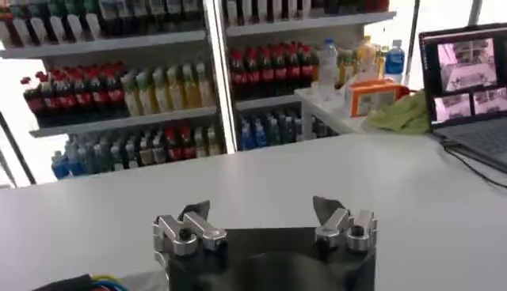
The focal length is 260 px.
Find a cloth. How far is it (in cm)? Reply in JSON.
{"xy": [402, 117], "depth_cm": 67.7}
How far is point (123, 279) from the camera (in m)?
0.324
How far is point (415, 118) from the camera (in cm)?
67.2
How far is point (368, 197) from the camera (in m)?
0.446
